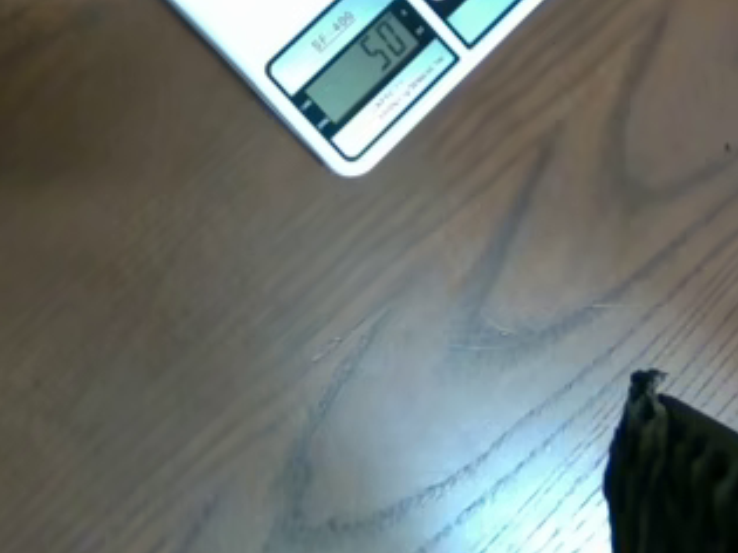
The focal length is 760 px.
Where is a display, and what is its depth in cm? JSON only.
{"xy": [383, 48], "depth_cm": 32.8}
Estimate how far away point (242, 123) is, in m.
0.339
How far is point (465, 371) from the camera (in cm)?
33.0
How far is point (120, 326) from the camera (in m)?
0.324
